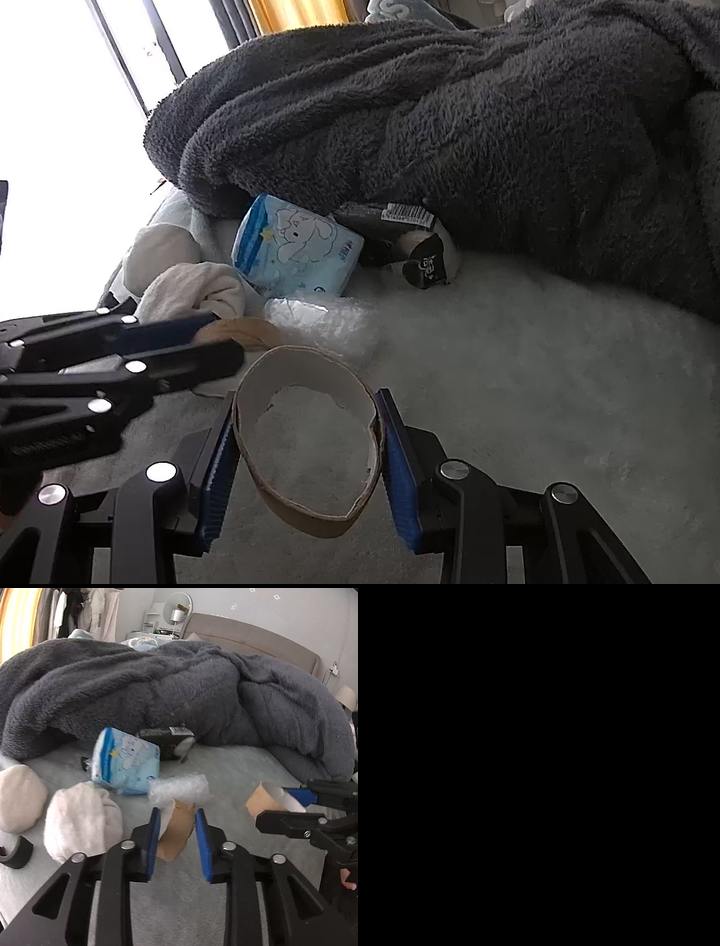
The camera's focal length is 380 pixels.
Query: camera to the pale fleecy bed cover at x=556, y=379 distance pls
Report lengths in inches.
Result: 6in
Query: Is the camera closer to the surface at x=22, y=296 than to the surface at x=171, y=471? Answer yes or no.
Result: no
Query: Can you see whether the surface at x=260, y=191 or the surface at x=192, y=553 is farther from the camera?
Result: the surface at x=260, y=191
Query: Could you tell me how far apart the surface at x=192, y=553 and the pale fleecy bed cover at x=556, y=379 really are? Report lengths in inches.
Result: 7in
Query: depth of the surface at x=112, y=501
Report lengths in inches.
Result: 2in
